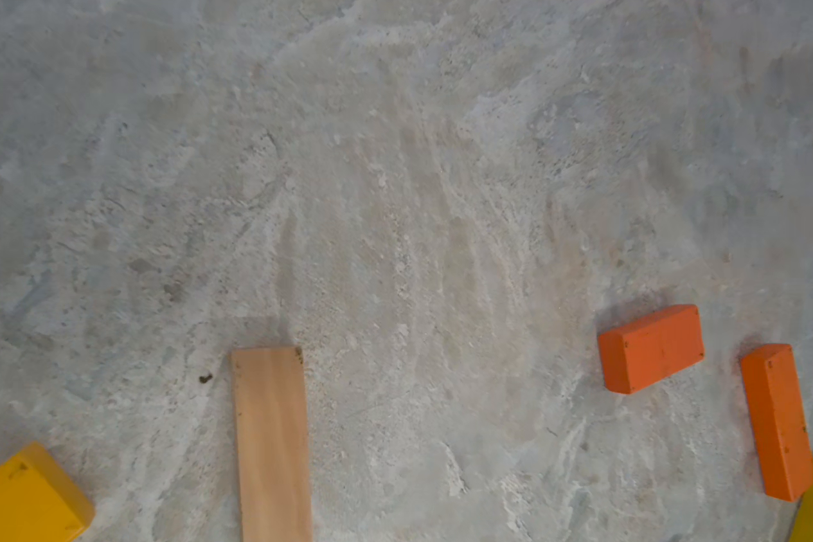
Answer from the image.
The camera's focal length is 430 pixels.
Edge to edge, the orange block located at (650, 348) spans 3.3 centimeters.
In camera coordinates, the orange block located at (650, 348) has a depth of 22.2 centimeters.
